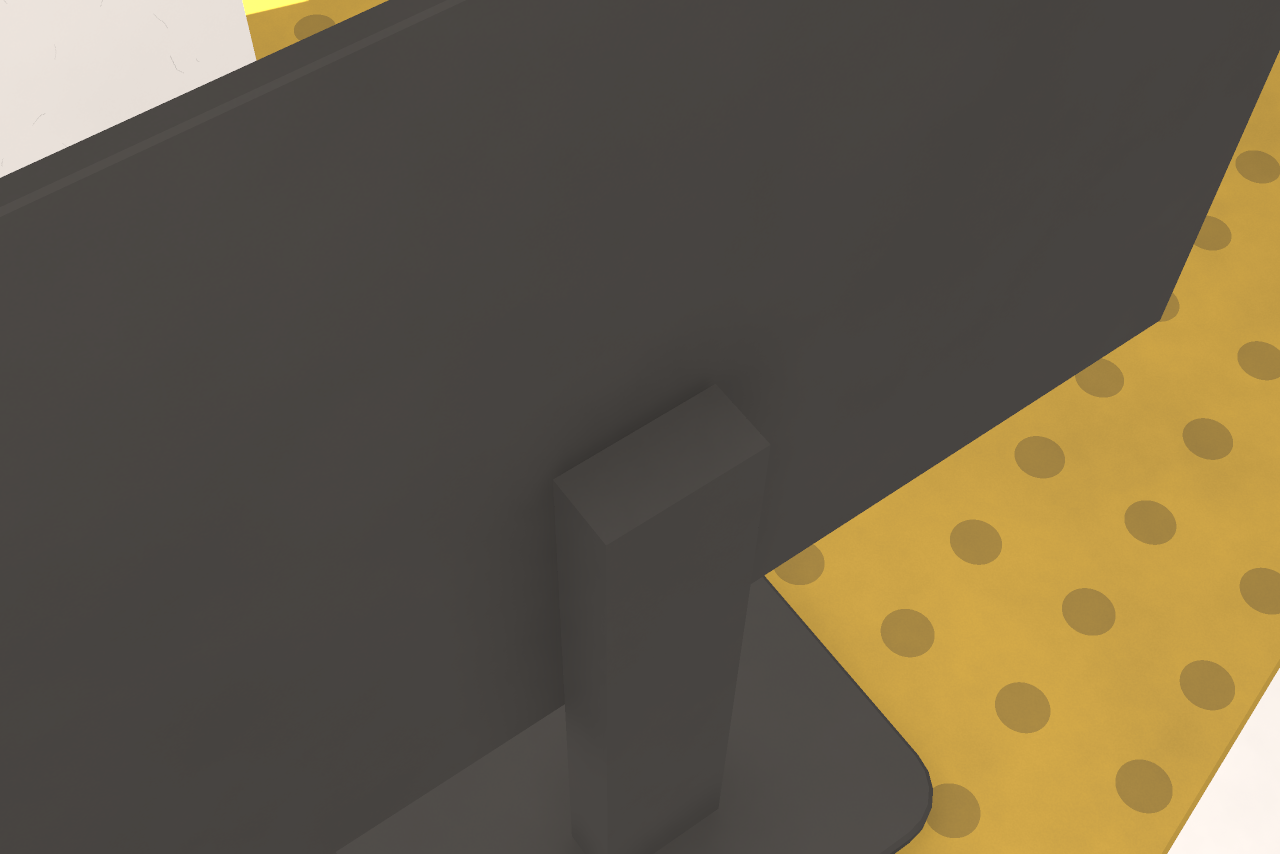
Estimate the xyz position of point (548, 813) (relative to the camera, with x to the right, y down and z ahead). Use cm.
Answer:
(-3.7, 15.7, 68.5)

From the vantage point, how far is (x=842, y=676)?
72.1 cm

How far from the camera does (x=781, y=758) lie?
70.0cm

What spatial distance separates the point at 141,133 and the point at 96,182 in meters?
0.01

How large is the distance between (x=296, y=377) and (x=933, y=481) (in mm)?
480

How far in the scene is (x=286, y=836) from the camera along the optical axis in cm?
51.8

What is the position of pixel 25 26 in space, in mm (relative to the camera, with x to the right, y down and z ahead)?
(-205, -134, 564)

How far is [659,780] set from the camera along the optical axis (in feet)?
2.01

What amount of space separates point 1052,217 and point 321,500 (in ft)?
0.87

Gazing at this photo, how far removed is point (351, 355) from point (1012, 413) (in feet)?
1.15

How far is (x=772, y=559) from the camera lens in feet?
1.98

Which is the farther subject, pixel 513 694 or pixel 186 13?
pixel 186 13

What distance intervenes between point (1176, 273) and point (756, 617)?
228 millimetres

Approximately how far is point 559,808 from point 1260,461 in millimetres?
370

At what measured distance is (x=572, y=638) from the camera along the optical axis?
0.52 metres

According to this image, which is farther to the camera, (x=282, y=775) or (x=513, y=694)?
(x=513, y=694)

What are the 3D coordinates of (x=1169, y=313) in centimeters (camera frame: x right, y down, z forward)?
(26.5, -5.7, 84.5)

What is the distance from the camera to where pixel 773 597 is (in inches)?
29.20

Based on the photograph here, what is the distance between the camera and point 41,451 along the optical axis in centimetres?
32.5

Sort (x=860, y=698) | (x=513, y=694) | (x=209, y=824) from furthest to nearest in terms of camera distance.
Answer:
1. (x=860, y=698)
2. (x=513, y=694)
3. (x=209, y=824)

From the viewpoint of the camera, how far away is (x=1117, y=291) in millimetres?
623

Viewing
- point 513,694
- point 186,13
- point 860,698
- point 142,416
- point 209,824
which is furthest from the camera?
point 860,698
